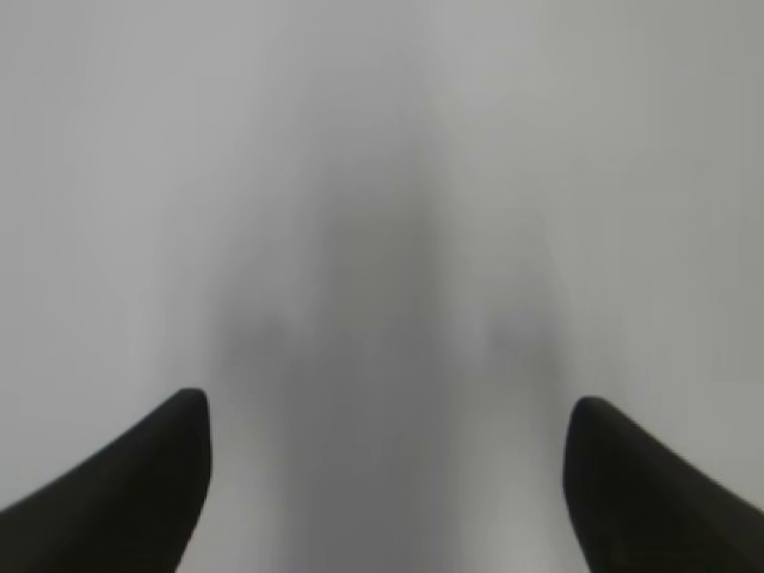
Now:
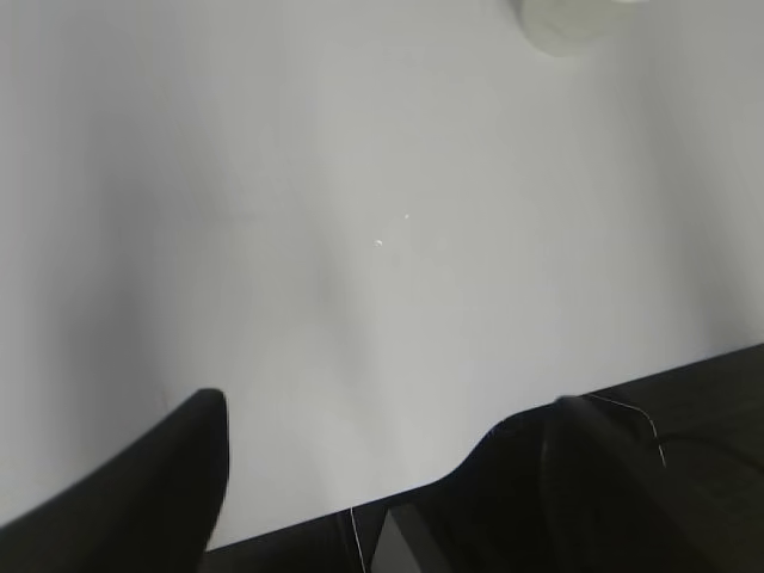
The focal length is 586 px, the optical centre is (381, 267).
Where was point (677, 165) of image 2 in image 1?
out of view
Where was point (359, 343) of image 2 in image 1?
out of view
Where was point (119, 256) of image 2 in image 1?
out of view
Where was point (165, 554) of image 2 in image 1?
on the gripper
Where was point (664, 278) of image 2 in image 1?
out of view
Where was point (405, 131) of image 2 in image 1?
out of view
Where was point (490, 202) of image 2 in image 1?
out of view
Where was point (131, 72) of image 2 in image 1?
[417, 520]
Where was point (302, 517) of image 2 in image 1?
out of view
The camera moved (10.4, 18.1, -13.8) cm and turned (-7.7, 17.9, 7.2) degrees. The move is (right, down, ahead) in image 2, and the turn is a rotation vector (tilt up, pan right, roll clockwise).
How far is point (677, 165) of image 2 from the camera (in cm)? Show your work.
In image 1: out of view, so can't triangulate
Depth ≈ 38.1 cm
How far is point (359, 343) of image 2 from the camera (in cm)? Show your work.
In image 1: out of view, so can't triangulate
Depth ≈ 34.5 cm
